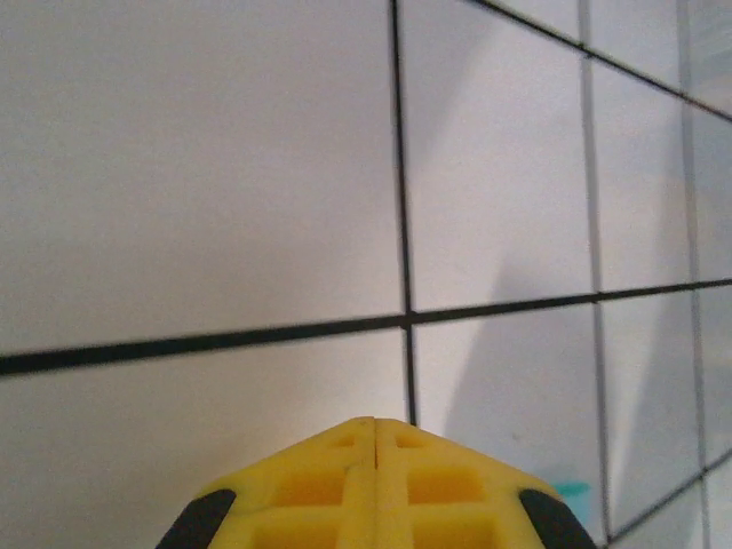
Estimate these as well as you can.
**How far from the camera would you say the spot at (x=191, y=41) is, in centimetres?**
9.3 cm

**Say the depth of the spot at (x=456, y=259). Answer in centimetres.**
13.6 cm

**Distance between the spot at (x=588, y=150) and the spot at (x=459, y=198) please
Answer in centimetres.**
8.0 cm

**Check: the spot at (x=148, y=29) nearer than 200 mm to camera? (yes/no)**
yes

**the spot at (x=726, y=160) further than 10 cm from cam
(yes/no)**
yes

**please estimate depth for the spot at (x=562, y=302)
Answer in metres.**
0.167 m

